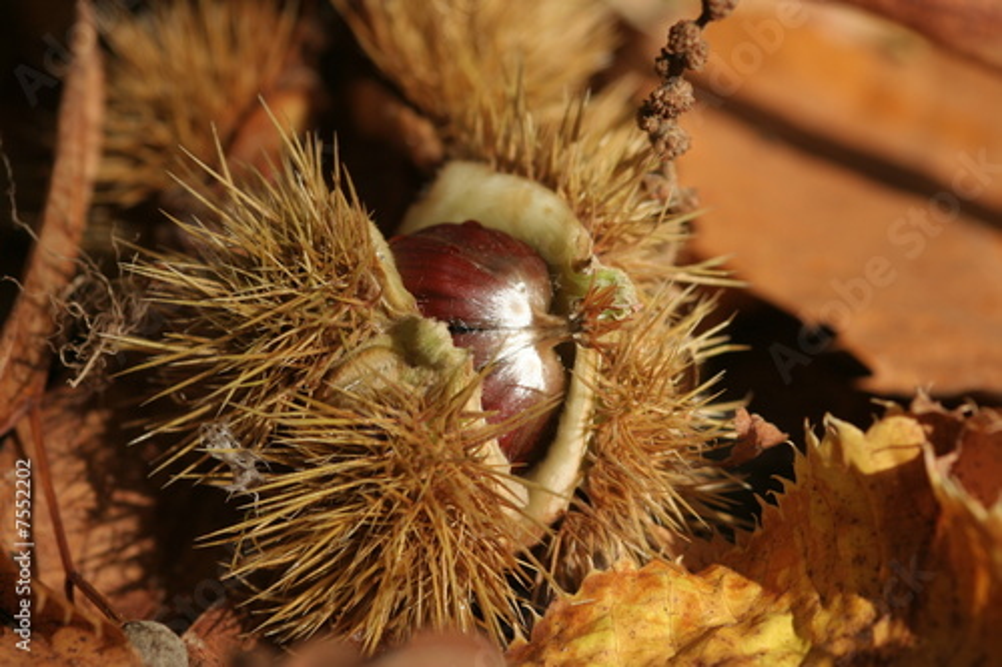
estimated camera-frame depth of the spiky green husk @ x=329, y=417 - 6.6 inches
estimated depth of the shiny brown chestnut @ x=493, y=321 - 6.8 inches
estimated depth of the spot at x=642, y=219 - 7.5 inches
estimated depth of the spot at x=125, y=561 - 7.3 inches
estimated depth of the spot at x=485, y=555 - 6.7 inches
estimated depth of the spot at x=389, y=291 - 6.7 inches
